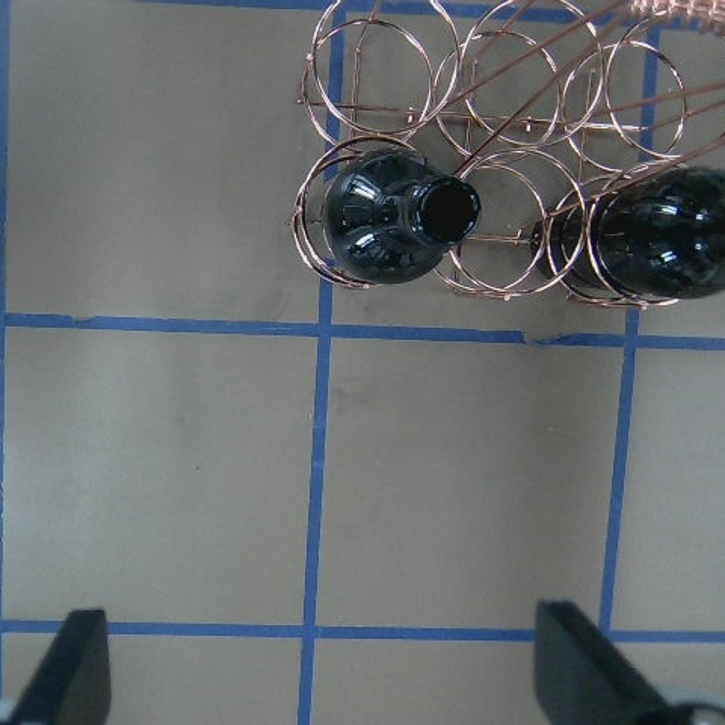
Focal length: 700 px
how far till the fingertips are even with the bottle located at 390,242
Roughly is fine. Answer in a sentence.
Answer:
Along where the gripper points, the separation between its tips and the bottle located at 390,242 is 19 centimetres.
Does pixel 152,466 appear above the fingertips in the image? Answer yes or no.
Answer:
Yes.
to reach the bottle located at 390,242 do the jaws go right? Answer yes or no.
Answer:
yes
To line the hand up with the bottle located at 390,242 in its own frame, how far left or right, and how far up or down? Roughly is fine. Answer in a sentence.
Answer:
The in-plane displacement from the gripper axis to the bottle located at 390,242 amounts to 5 centimetres right and 10 centimetres up.
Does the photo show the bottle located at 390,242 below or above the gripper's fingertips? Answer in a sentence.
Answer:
In the photo, the bottle located at 390,242 is above the gripper's fingertips.
